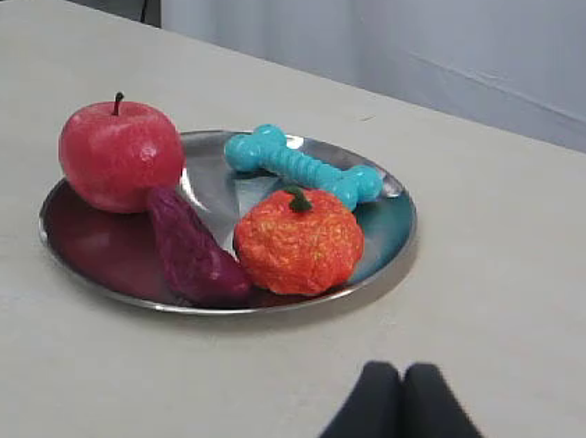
Is a small rightward camera yaw a good way to centre the red apple?
A: no
B: yes
A

If this photo were flipped top-to-bottom, on which side of centre would the red apple be: left or right?
A: right
B: left
B

